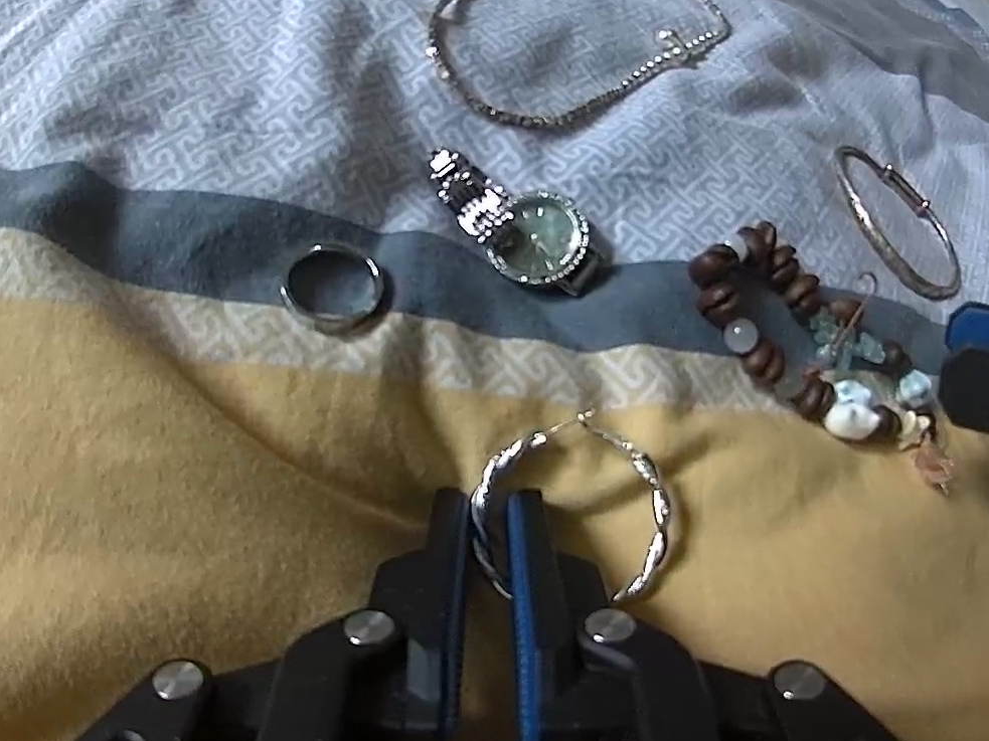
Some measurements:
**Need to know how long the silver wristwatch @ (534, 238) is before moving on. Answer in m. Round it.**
0.04 meters

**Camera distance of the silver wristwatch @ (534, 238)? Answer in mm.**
139 millimeters

